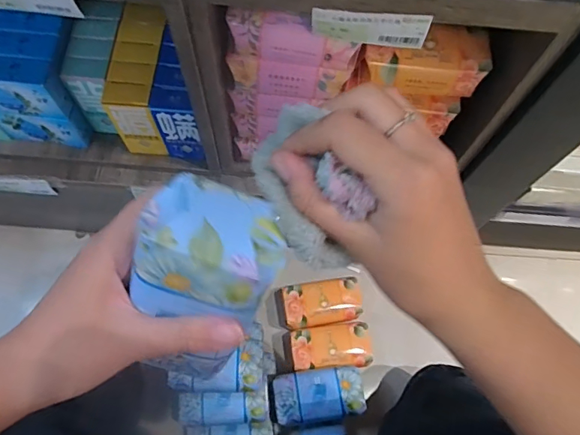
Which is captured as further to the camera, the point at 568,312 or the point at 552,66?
the point at 568,312

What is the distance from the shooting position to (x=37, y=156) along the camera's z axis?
1.999 ft

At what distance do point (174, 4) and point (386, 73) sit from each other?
0.21 meters

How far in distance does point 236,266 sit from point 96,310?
8.0 centimetres

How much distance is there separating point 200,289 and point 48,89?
41.5cm

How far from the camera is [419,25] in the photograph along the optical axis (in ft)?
1.19

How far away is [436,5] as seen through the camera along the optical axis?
34.0 cm

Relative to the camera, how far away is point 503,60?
0.44 m

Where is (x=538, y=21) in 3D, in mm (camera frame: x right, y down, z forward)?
(182, -143, 347)

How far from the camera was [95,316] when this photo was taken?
219 mm

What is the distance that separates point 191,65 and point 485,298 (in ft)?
1.05

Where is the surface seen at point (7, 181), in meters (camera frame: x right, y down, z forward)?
(-0.377, -0.047, 0.611)

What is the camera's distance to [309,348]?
0.69 m

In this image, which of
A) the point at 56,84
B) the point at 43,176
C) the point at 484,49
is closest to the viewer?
the point at 484,49

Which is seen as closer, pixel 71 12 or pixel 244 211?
pixel 244 211

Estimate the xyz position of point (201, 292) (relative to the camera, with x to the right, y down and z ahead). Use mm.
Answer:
(-41, 35, 210)

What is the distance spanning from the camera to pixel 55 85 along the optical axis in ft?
1.71

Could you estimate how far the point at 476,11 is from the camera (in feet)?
1.11

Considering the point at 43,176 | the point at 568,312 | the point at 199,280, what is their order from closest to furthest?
the point at 199,280 → the point at 43,176 → the point at 568,312

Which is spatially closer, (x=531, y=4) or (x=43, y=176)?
(x=531, y=4)

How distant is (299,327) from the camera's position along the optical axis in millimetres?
708

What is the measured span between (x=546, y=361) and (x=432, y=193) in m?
0.10

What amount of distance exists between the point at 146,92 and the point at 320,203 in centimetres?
37.1
